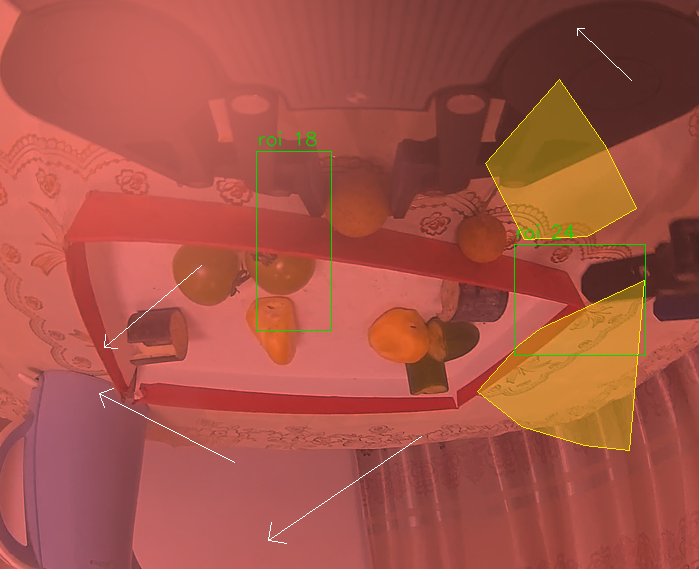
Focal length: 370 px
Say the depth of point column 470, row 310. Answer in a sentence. It's 0.203 m away.
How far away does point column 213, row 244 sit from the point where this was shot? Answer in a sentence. I'd say 0.149 m.
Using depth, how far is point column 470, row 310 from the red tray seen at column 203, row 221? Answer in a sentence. My estimate is 0.150 m.
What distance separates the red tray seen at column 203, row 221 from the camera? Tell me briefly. Close to 0.156 m.
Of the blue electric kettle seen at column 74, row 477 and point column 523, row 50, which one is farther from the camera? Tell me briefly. the blue electric kettle seen at column 74, row 477
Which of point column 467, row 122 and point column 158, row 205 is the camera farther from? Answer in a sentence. That would be point column 158, row 205.
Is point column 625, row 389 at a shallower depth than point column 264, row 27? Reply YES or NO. NO
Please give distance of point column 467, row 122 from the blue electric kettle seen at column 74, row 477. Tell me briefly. Approximately 0.417 m.
